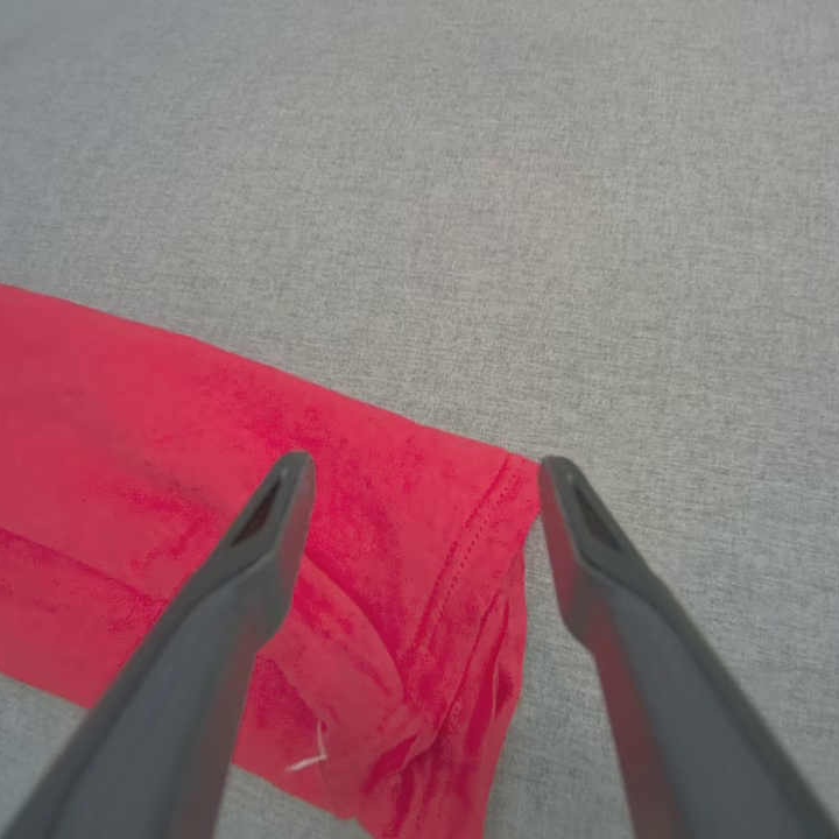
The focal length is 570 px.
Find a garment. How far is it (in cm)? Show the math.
Pixel: (68, 443)
Edges: (38, 688), (166, 331)
Span in the image = √((166 − 38)² + (688 − 331)²) = 379 px
Real span ≈ 14.1 cm
Distance = focal length × real span / span in the image = 570 × 14.1 / 379 = 21.2 cm
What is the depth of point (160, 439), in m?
0.211
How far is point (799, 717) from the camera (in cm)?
15.8
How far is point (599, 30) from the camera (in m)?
0.278
